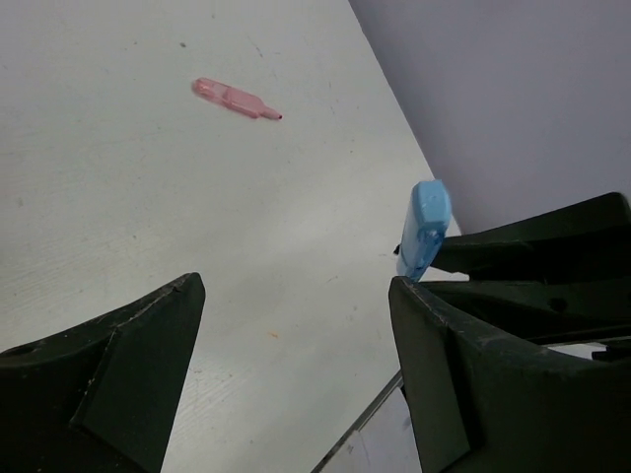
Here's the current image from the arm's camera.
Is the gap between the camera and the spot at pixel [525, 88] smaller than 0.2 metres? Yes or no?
no
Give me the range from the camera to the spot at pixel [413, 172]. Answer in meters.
0.677
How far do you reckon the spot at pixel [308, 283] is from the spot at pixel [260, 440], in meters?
0.176
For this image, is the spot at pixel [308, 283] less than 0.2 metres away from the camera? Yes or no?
no
